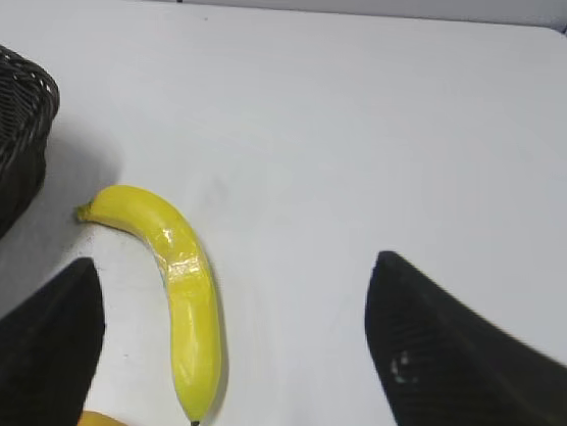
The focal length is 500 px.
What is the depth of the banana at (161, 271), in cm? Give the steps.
True span ≈ 15.9 cm
Endpoints: (113, 184), (225, 389)
Apparent span = sqrt((225 - 113)^2 + (389 - 184)^2) = 234 px
Depth = focal length * true span / apparent span = 500 * 15.9 / 234 = 34.0 cm
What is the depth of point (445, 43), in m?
0.469
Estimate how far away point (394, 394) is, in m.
0.107
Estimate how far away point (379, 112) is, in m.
0.428
